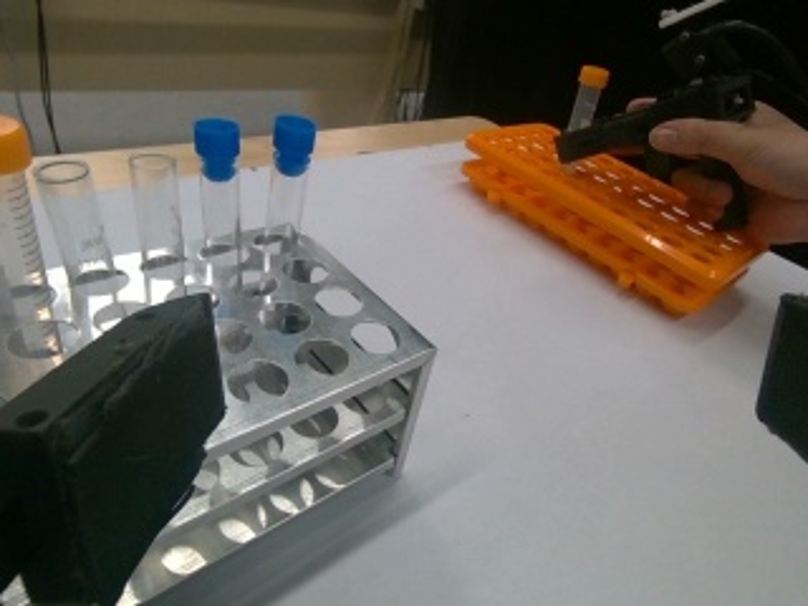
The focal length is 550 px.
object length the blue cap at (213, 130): 2.1 cm.
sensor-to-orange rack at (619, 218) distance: 41.3 cm.
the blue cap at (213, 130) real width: 1.5 cm.
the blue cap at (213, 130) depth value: 19.2 cm.
